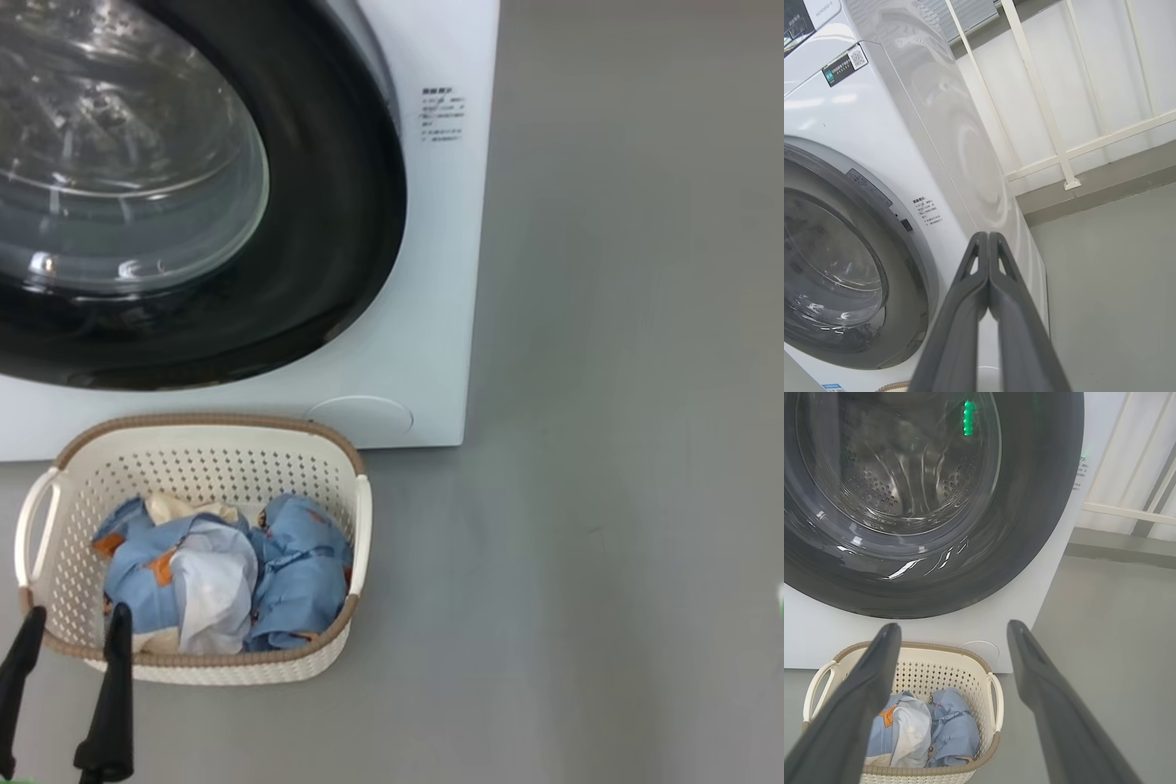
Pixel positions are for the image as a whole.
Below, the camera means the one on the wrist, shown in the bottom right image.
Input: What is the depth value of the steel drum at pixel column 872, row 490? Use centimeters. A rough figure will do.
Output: The camera is 41 centimeters from the steel drum at pixel column 872, row 490.
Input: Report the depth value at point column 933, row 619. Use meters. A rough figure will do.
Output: Looks like 0.51 meters.
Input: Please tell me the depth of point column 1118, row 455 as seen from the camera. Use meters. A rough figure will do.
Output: The camera is 1.22 meters from point column 1118, row 455.
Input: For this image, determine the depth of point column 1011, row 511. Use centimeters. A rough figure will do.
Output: It's about 37 centimeters away.
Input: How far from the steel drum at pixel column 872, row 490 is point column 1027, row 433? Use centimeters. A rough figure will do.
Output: Around 24 centimeters.
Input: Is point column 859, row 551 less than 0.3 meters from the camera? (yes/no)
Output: no
